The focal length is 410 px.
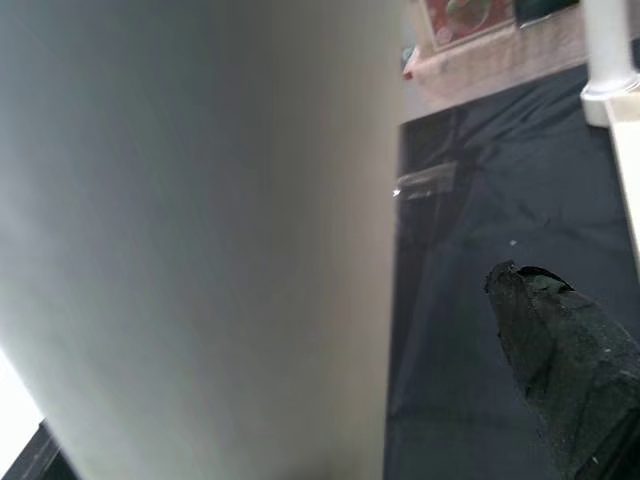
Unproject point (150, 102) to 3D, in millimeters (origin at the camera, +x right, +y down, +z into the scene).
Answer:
(-16, -13, 39)

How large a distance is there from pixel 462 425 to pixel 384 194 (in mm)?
275

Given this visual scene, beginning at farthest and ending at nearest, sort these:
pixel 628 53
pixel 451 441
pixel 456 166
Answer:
pixel 456 166 > pixel 628 53 > pixel 451 441

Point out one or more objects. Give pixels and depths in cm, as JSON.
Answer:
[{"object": "leg", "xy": [201, 241], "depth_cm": 4.4}]

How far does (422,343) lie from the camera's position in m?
0.352

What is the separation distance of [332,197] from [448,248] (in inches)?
16.06

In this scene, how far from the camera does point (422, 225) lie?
0.486m

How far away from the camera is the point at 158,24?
3.6cm

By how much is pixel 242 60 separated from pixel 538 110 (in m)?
0.640

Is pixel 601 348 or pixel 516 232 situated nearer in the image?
pixel 601 348

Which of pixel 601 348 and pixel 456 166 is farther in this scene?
pixel 456 166

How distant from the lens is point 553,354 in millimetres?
73

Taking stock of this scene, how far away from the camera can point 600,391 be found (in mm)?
63

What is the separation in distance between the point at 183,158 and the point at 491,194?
481 mm

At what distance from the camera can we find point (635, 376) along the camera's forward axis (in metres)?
0.062

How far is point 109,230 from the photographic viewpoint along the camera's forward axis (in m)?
0.045

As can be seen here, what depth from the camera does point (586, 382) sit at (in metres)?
0.065

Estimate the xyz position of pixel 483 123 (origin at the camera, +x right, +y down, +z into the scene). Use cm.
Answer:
(25.0, -17.4, 61.6)
